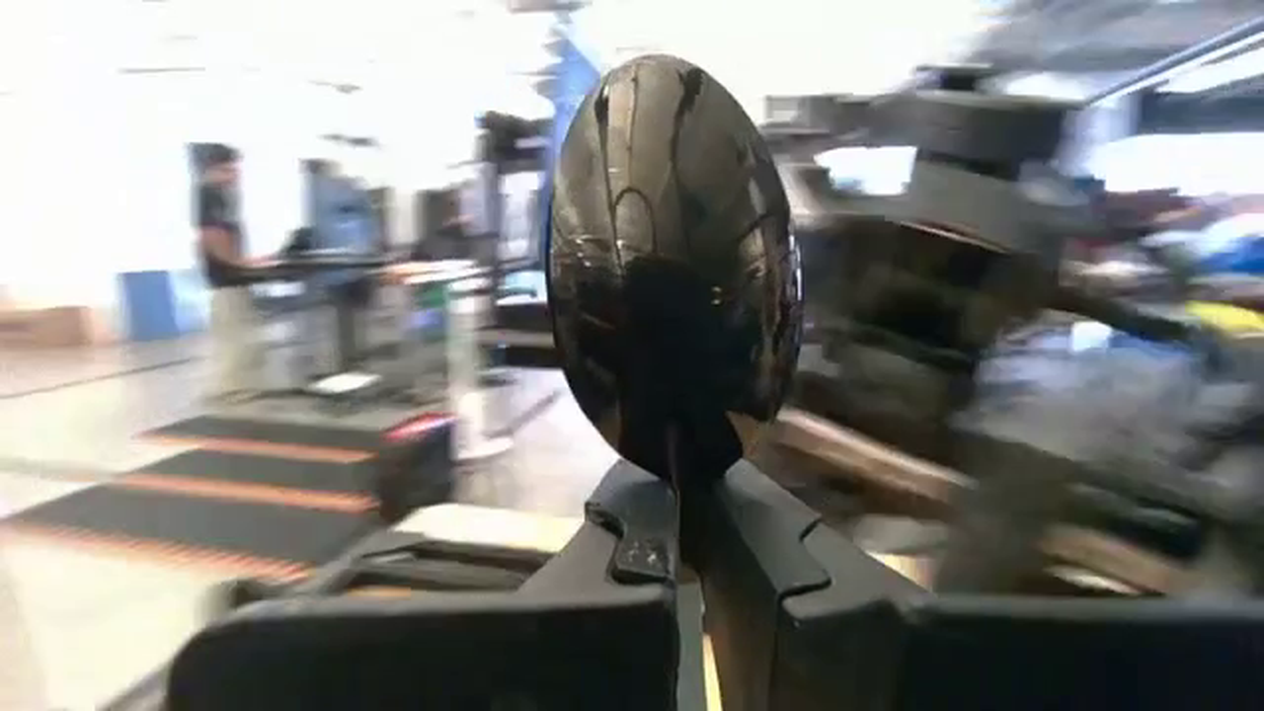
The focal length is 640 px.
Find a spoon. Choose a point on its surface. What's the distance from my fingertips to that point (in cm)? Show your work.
Where the fingertips would meet: pixel (696, 473), depth ≈ 11.0 cm
Spoon: pixel (672, 267), depth ≈ 8.3 cm
Forward = object depth - fingertip depth = 8.3 - 11.0 = -2.7 cm
Right of the fingertips ≈ -0.6 cm
Down from the fingertips ≈ -3.1 cm
Straight-line distance = √(forward² + right² + down²) = √((-2.7)² + (-0.6)² + (-3.1)²) = 4.2 cm
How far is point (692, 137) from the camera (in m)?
0.083
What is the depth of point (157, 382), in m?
4.506
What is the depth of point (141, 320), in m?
4.732
